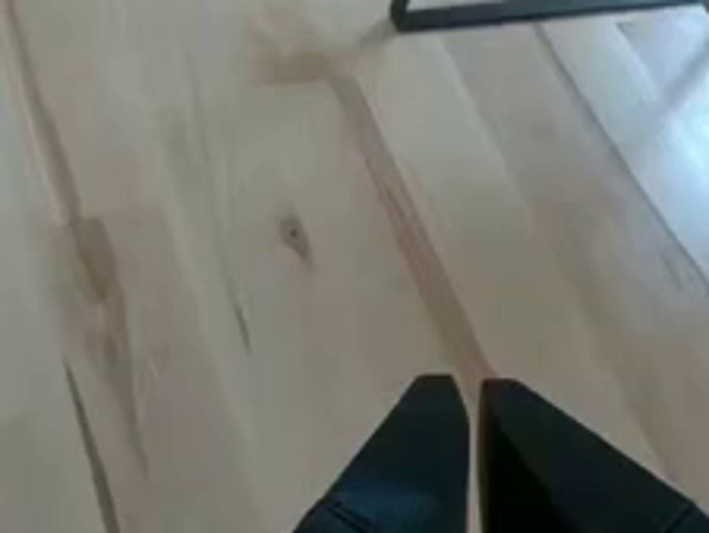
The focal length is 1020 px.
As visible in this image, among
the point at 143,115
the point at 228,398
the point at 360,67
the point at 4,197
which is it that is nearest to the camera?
the point at 228,398

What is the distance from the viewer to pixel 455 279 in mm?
362

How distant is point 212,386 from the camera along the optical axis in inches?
12.60

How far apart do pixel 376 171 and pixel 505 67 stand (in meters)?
0.09

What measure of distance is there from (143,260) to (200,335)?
33 millimetres

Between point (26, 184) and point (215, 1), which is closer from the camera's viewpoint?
point (26, 184)

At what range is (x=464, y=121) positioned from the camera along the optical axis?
1.326ft

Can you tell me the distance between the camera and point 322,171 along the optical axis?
375 mm

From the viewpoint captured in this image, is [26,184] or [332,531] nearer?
[332,531]

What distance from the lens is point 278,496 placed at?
0.30 metres

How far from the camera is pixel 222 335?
330mm

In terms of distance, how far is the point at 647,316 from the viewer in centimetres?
37.1

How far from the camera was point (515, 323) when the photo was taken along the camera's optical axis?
0.36 meters

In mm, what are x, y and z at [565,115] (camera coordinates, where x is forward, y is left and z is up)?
(419, -87, 62)

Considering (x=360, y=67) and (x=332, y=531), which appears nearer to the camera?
(x=332, y=531)

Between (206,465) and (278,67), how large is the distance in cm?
16.5

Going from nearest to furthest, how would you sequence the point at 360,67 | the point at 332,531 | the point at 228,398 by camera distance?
1. the point at 332,531
2. the point at 228,398
3. the point at 360,67

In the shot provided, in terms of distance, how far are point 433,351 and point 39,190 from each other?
141 mm

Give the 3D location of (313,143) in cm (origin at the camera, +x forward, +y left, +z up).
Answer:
(38.1, 1.5, 4.6)

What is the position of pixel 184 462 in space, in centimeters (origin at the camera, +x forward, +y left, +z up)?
(30.5, 5.0, -5.7)

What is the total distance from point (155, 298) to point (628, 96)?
22.3 centimetres

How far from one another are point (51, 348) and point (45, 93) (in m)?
0.10

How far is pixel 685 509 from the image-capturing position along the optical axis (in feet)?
0.24
